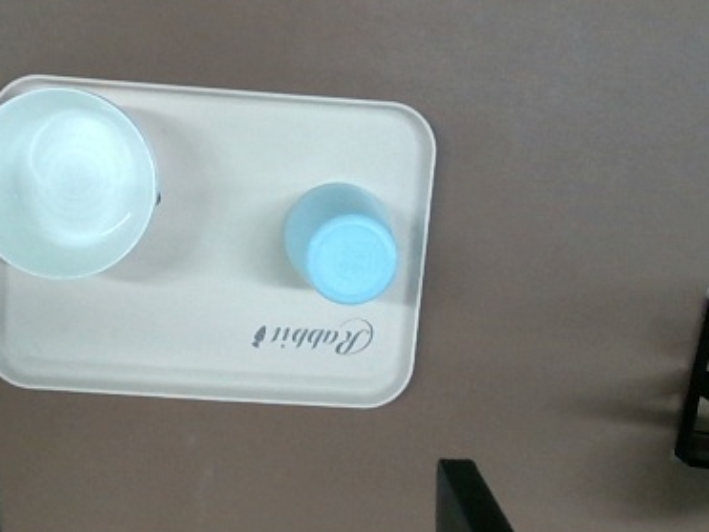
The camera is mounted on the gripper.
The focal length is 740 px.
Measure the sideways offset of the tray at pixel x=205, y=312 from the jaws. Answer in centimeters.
Left 3.5 cm.
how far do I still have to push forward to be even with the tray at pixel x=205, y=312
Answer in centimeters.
About 36.3 cm.
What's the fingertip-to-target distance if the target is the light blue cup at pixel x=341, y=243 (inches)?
About 11.0 in.
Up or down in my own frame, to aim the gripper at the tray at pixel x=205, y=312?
Down.
